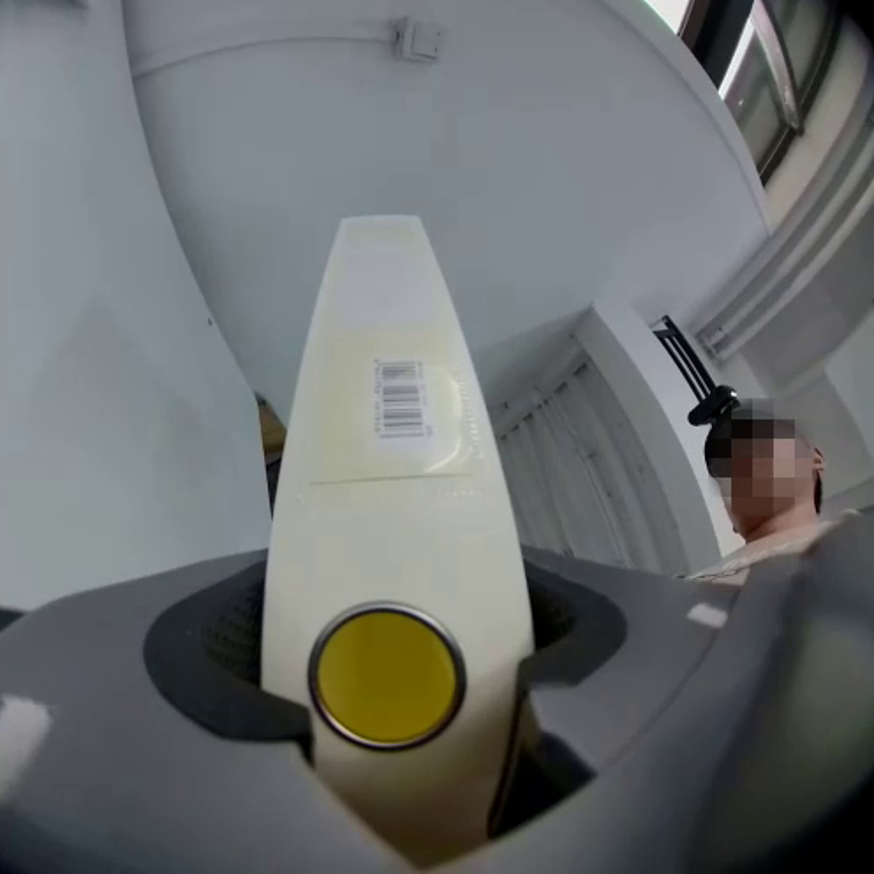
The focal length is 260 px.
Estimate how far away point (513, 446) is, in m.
2.42
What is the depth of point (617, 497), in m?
1.48
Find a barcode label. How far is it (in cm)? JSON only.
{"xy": [399, 381], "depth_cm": 11.0}
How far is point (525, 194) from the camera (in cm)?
58.7
